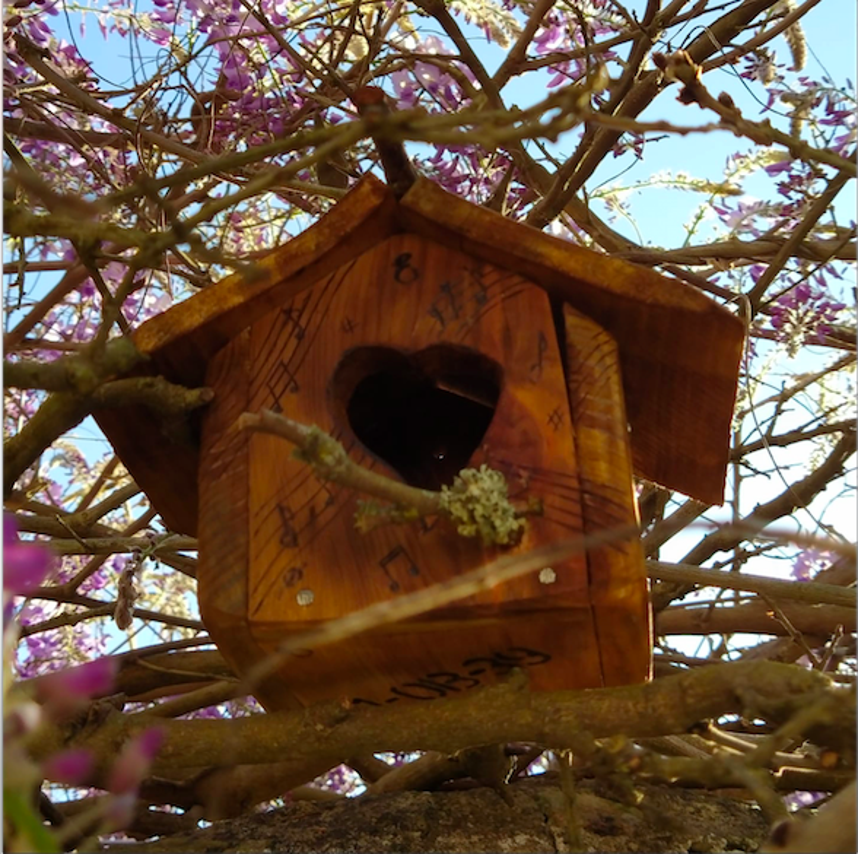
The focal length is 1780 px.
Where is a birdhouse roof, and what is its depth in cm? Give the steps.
Pixel: (578, 276)
Opposite edges: (136, 333), (740, 337)
Apparent span = √((740 - 136)² + (337 - 333)²) = 604 px
Actual span ≈ 22.2 cm
Distance = focal length × actual span / apparent span = 1780 × 22.2 / 604 = 65.4 cm
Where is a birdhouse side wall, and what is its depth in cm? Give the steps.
Pixel: (607, 498)
Opposite edges: (581, 314), (631, 682)
Apparent span = √((631 - 581)² + (682 - 314)²) = 371 px
Actual span ≈ 12.5 cm
Distance = focal length × actual span / apparent span = 1780 × 12.5 / 371 = 60.0 cm
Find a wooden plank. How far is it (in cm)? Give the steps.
Pixel: (409, 559)
Opposite edges: (404, 235), (413, 686)
Apparent span = √((413 - 404)² + (686 - 235)²) = 451 px
Actual span ≈ 15.4 cm
Distance = focal length × actual span / apparent span = 1780 × 15.4 / 451 = 60.8 cm
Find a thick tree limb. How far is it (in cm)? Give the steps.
Pixel: (472, 720)
Opposite edges: (34, 749), (851, 697)
Apparent span = √((851 - 34)² + (749 - 697)²) = 819 px
Actual span ≈ 27.0 cm
Distance = focal length × actual span / apparent span = 1780 × 27.0 / 819 = 58.7 cm
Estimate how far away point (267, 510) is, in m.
0.611
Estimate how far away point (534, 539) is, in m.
0.581
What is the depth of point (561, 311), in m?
0.655
